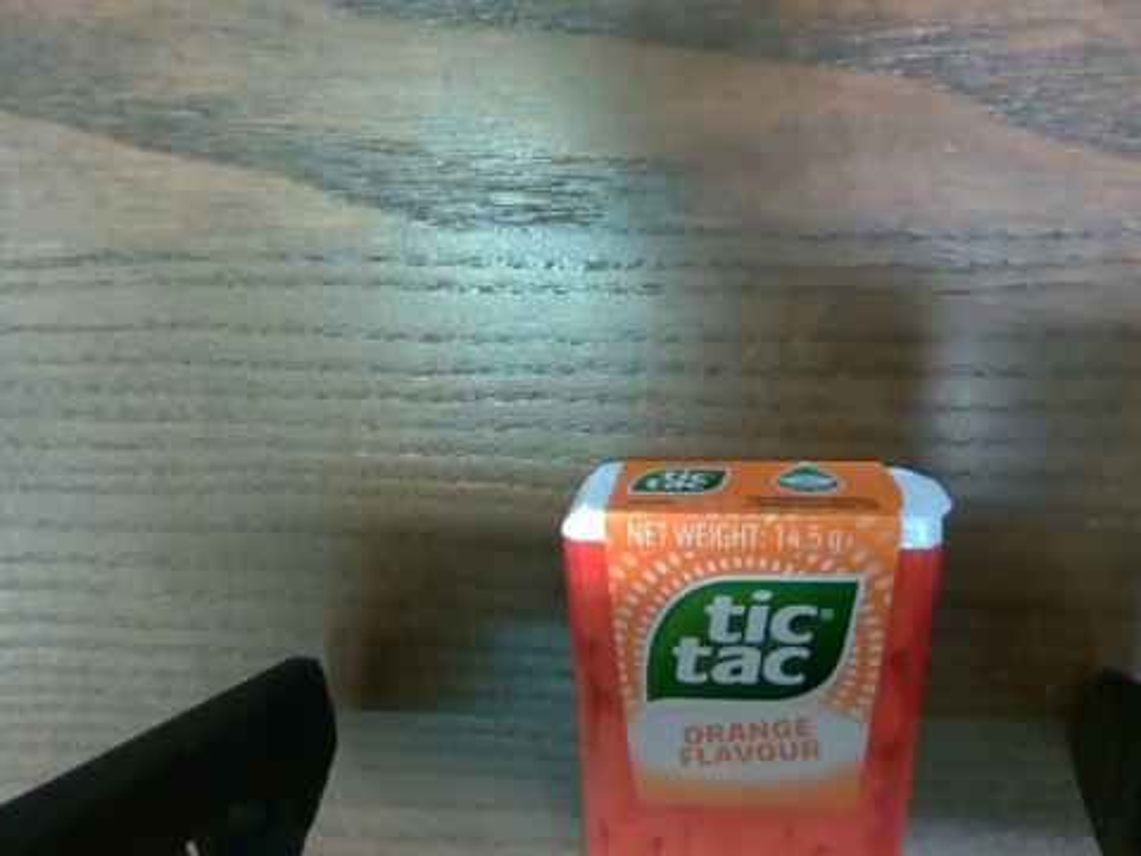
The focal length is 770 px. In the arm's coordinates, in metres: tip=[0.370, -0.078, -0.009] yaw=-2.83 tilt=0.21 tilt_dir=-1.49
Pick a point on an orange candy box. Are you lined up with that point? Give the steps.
Orange candy box: pixel (761, 655)
Going straight down, the gripper lands at: (689, 715)
Offset right in the image ≈ 0.007 m
Offset up in the image ≈ 0.017 m
Image right, in the arm's axes = (cos(yaw), sin(yaw)) = (cos(-2.83), sin(-2.83)) = (-0.952, -0.307)
Image up, in the arm's axes = (-sin(yaw), cos(yaw)) = (0.307, -0.952)
Move = offset right * image right + offset up * image up = 0.007 * (-0.952, -0.307) + 0.017 * (0.307, -0.952) = (-0.001, -0.018) m
Goal = tip + move = (0.370, -0.078) + (-0.001, -0.018) = (0.369, -0.096) m
Length of the move = sqrt((-0.001)^2 + (-0.018)^2) = 0.018 m
Lined up (within 0.02 m)? 0.018 < 0.02, so yes
